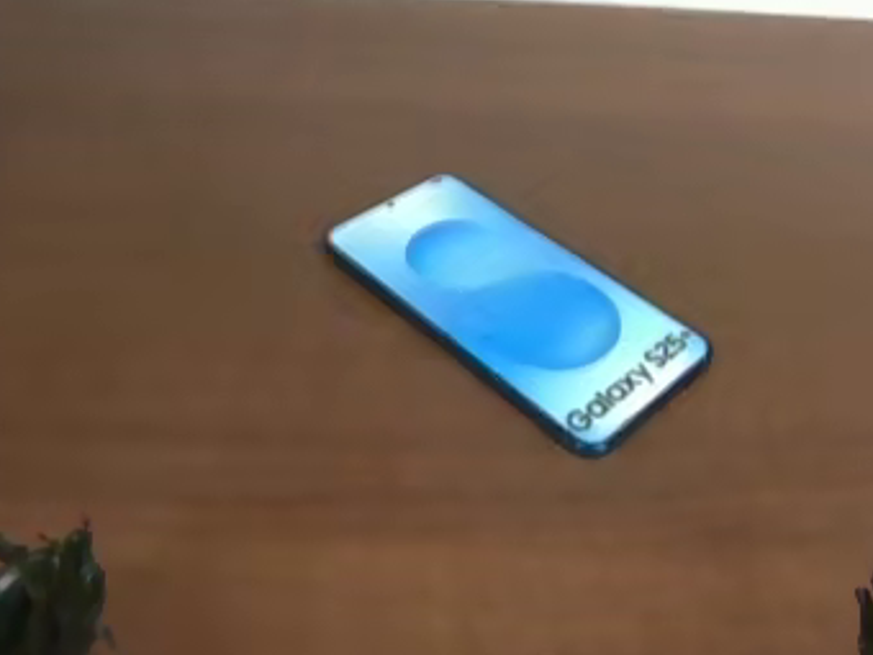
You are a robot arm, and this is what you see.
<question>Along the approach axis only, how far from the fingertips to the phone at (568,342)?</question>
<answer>8.3 in</answer>
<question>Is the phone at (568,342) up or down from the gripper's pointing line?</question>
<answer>down</answer>
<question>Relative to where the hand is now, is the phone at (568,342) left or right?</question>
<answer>right</answer>
